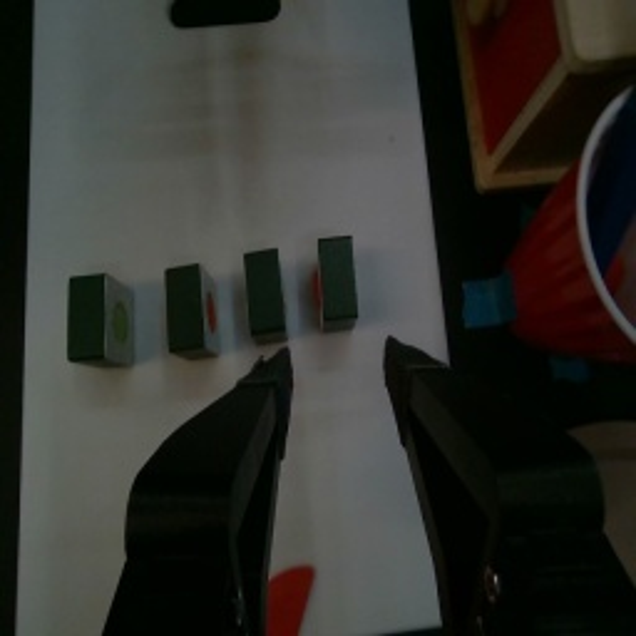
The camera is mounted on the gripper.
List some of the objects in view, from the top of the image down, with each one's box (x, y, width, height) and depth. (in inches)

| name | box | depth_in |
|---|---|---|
| white cutting board | [17, 0, 430, 636] | 10.5 |
| red wooden box | [452, 0, 184, 189] | 8.1 |
| red plastic cup | [507, 92, 129, 271] | 7.3 |
| green rectangular block | [318, 236, 40, 97] | 8.7 |
| green rectangular block | [243, 248, 43, 95] | 8.6 |
| green rectangular block | [164, 263, 57, 97] | 8.5 |
| green rectangular block | [67, 273, 67, 92] | 8.4 |
| red plastic object | [266, 566, 50, 70] | 9.0 |

